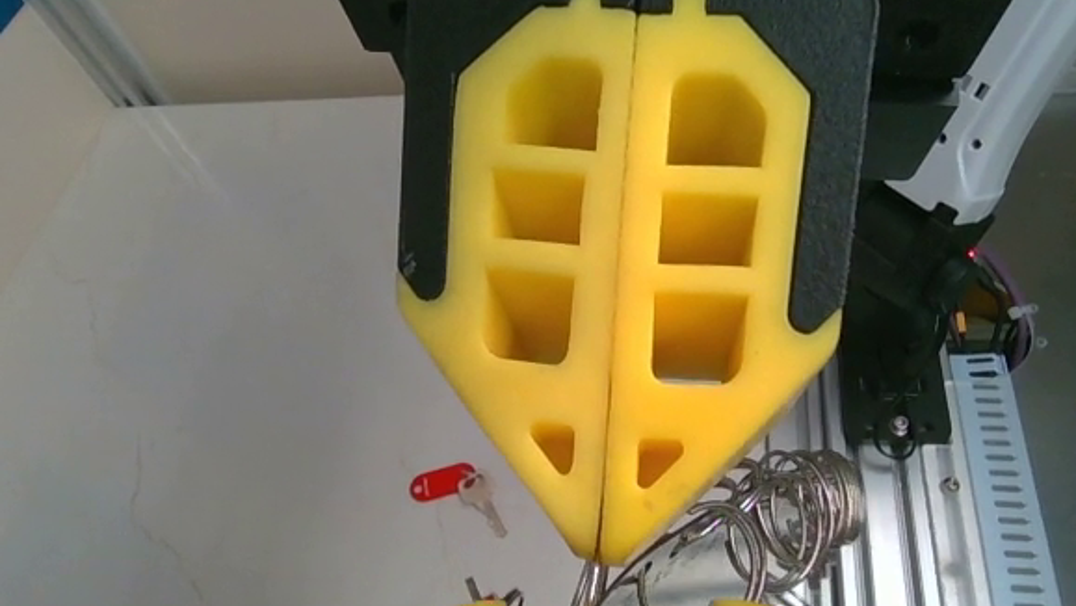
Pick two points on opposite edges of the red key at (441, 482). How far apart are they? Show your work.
Physical span ≈ 5.0 cm
Edges: (412, 492), (477, 471)
Span in the image = sqrt((477 - 412)^2 + (492 - 471)^2) = 68 px
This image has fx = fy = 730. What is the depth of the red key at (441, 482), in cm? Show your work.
Distance = focal length * physical span / span in the image = 730 * 5.0 / 68 = 53.7 cm
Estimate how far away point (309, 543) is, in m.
0.519
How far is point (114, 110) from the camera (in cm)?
81.0
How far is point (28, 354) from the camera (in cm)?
64.1
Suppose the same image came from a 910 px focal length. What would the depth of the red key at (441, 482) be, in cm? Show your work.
Distance = focal length * physical span / span in the image = 910 * 5.0 / 68 = 66.9 cm
